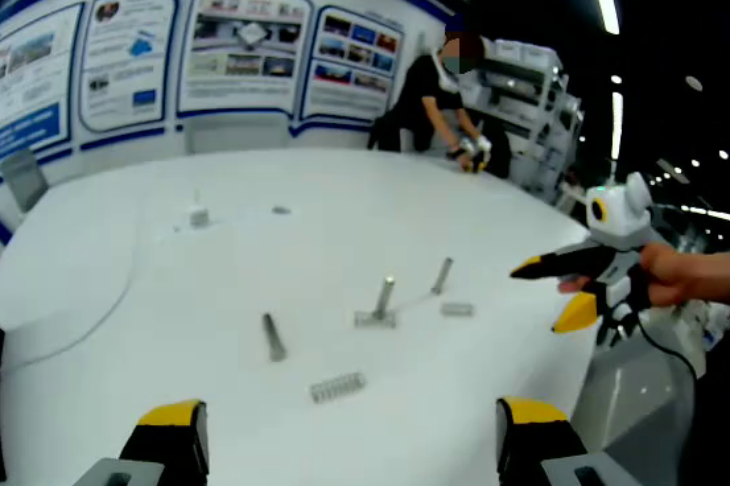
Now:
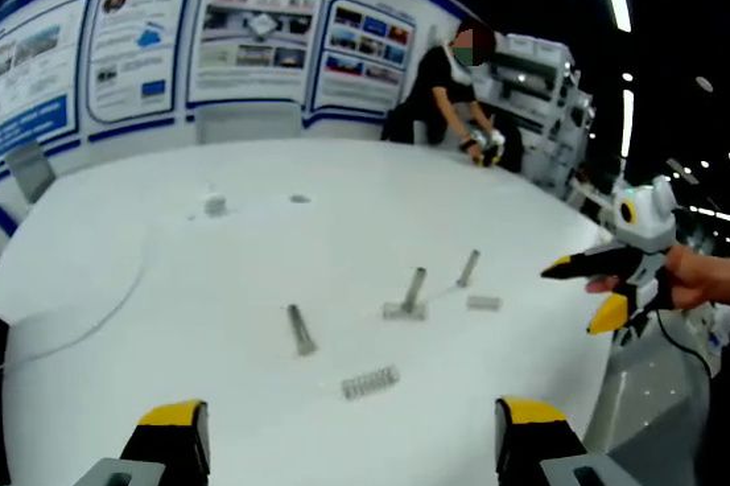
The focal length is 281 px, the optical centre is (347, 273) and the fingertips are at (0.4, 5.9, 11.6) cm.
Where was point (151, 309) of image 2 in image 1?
[138, 317]
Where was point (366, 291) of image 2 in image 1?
[340, 299]
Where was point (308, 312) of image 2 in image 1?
[281, 320]
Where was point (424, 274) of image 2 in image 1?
[393, 282]
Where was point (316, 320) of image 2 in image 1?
[288, 327]
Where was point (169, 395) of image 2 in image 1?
[166, 396]
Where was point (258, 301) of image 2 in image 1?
[236, 309]
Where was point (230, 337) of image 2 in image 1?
[210, 343]
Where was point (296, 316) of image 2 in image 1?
[270, 324]
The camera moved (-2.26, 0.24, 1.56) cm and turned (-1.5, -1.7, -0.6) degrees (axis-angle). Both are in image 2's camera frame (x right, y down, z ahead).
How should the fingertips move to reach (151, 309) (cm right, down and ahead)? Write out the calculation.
Match in image 1: (138, 317)
Lens distortion: too large to triangulate
Depth ≈ 25.3 cm
Right of the camera ≈ -21.7 cm
Down from the camera ≈ 4.0 cm
From the fingertips = (right, down, depth) − fingertips = (-21.7, 4.0, 25.3) − (0.4, 5.9, 11.6) = (-22.1, -1.9, 13.7) cm
Is that point where the fingertips would close? no
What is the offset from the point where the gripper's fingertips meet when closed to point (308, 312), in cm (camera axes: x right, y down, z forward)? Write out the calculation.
Match in image 1: (281, 320)
Lens distortion: small
Without the rotation = (281, 320) rotated by (1.5, 1.7, 0.6) degrees = (290, 312)
Disparity in x = 290 − 308 = -18 px
Pixels from centre = 290 − 347 = -57 px
Depth = (focal length × move right − pixels from centre × move ahead) / disparity = (281 × (-2.26) − (-57) × 1.56) / (-18) = (-635.06 − (-88.92)) / (-18) = -546.14 / (-18) = 30.3 cm
Right of the camera ≈ -4.4 cm
Down from the camera ≈ 4.3 cm
From the fingertips = (right, down, depth) − fingertips = (-4.4, 4.3, 30.3) − (0.4, 5.9, 11.6) = (-4.8, -1.6, 18.7) cm
Is that point where the fingertips would close? no
